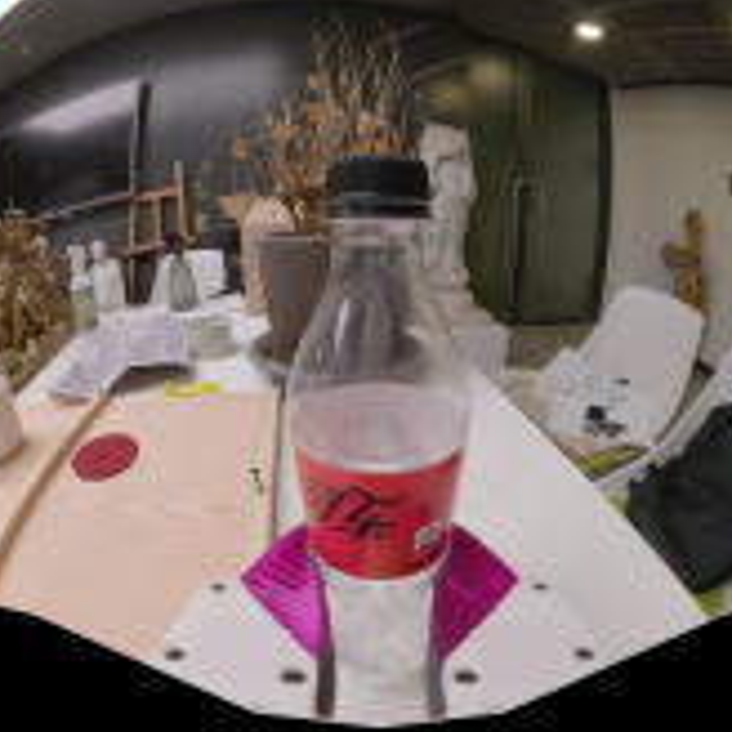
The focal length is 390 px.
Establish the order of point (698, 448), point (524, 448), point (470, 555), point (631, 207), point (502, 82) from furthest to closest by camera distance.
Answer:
1. point (631, 207)
2. point (502, 82)
3. point (698, 448)
4. point (524, 448)
5. point (470, 555)

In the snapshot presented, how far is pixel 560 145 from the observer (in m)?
2.739

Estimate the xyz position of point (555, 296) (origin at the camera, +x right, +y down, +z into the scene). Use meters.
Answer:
(1.766, -0.656, 3.307)

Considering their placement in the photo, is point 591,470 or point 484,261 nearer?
point 591,470

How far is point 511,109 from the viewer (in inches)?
100.06

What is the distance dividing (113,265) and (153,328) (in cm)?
174.0

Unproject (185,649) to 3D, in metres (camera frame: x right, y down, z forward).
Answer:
(-0.041, 0.063, 0.062)

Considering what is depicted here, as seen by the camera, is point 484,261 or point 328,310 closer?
point 328,310

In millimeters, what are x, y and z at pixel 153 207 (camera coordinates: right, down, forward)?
(-1369, -1017, 2081)

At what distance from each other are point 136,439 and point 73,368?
333 mm

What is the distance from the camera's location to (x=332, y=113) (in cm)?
45.0

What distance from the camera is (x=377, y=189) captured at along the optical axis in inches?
3.18

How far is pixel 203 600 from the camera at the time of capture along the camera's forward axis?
8.3 centimetres

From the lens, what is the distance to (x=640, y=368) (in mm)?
996

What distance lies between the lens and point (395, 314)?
0.282ft

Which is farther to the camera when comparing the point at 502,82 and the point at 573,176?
the point at 573,176

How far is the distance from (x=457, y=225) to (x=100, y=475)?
7.273ft

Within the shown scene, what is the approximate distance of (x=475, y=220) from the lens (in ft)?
9.415

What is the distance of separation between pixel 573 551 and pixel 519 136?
3.351 m

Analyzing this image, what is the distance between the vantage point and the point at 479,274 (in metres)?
3.052

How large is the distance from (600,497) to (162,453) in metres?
0.446

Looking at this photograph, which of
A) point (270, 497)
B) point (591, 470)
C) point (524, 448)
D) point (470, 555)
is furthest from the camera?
point (591, 470)

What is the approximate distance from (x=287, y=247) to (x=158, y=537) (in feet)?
1.144
